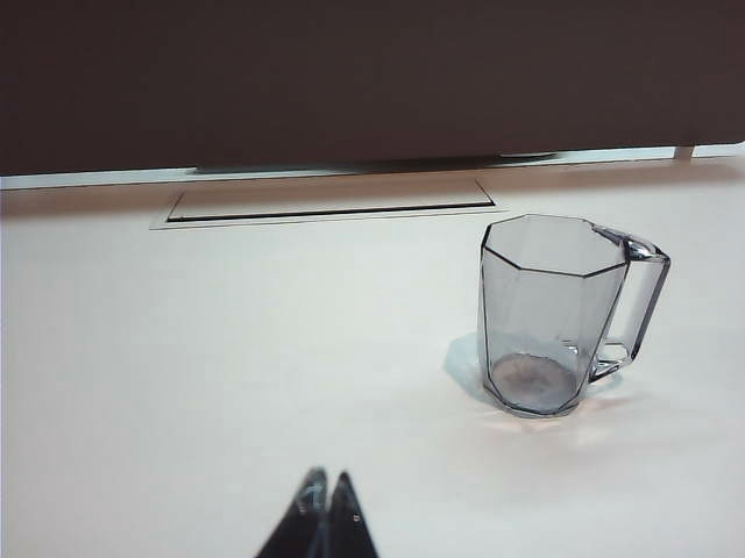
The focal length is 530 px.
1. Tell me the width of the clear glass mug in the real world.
10.7 cm, roughly.
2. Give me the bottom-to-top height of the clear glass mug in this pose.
Its top is 10.5 cm up.
